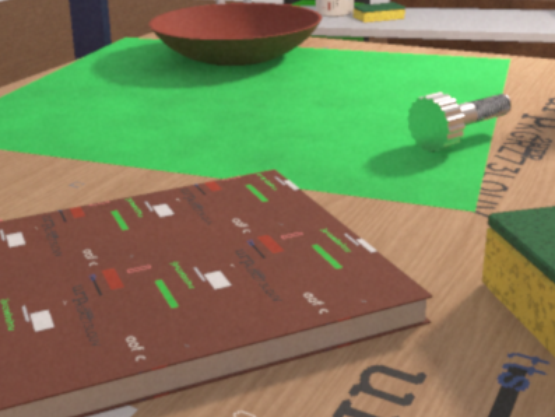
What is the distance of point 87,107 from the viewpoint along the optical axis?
64.0 cm

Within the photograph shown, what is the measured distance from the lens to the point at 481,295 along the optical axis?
378 millimetres

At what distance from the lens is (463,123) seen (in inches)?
20.76

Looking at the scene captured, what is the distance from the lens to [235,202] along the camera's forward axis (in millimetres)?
437

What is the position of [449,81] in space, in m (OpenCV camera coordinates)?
(0.148, -0.111, 0.690)

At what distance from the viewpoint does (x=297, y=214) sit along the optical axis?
42.3cm

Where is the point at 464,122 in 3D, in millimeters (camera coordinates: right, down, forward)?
(127, -59, 544)

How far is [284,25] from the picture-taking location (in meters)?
0.821

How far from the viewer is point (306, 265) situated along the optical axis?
37.4 centimetres

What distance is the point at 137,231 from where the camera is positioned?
40.5cm

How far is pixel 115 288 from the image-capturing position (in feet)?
1.159
